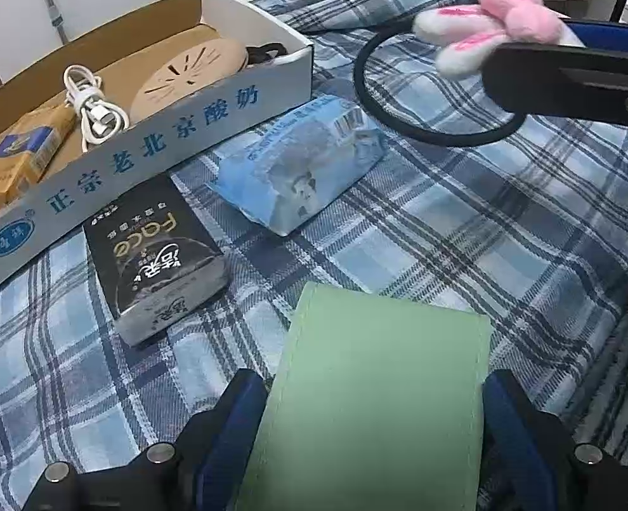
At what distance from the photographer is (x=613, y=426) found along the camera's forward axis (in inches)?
3.41

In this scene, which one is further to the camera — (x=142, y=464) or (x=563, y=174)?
(x=563, y=174)

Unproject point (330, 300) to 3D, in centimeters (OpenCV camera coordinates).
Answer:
(0.6, 1.6, 13.7)

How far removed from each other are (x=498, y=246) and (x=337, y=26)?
24.0 centimetres

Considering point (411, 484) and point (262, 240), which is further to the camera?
point (262, 240)

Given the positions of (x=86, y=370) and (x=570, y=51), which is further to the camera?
(x=86, y=370)

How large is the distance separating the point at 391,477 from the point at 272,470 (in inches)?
1.35

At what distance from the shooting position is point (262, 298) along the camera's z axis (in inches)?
5.87

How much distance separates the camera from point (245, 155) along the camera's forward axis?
15.7 cm

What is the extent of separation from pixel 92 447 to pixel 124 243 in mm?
81

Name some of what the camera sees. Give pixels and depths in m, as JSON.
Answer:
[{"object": "black tissue pack", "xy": [160, 251], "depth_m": 0.140}, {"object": "blue tissue pack", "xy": [299, 169], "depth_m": 0.153}, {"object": "flat green cloth", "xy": [375, 416], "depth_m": 0.109}, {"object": "cardboard tray", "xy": [153, 143], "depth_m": 0.183}]

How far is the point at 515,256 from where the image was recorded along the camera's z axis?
0.154m

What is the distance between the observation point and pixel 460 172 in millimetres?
186

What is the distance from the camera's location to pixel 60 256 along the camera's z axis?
0.178 meters

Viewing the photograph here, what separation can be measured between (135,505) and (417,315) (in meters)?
0.104

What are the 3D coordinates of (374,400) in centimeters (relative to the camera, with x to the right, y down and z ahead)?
(1.8, 4.4, 11.2)

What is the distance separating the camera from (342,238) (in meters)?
0.167

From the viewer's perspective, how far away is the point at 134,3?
98.4 centimetres
